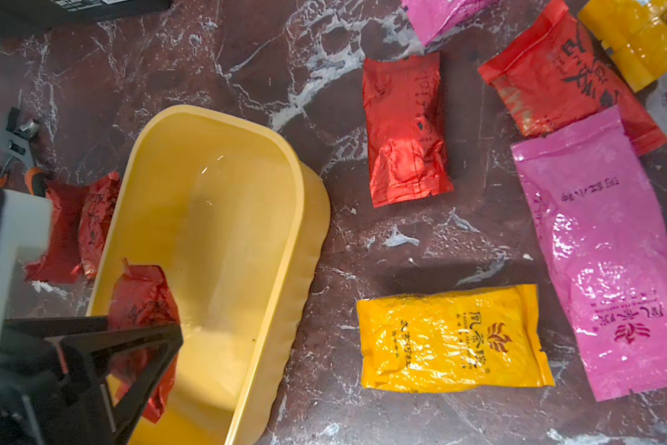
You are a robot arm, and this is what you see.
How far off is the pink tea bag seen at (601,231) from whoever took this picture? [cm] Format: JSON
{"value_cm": 20.3}

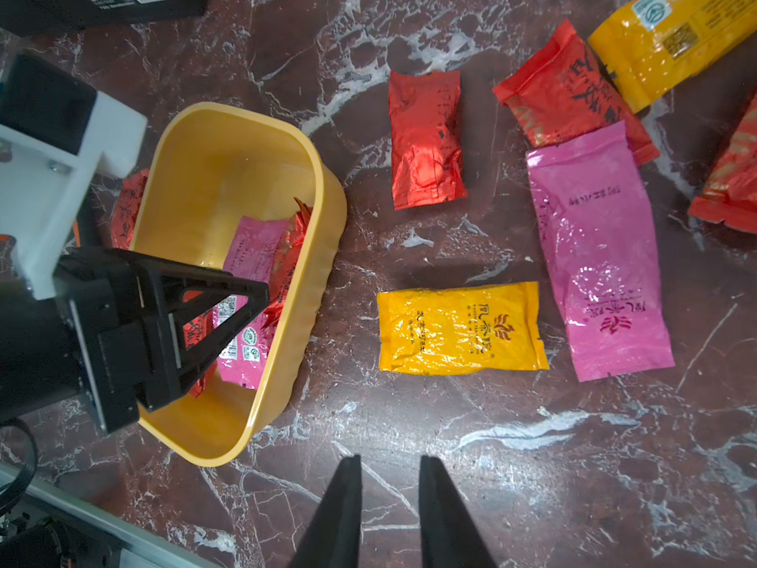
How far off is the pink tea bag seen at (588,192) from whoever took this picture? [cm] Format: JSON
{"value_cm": 19.1}

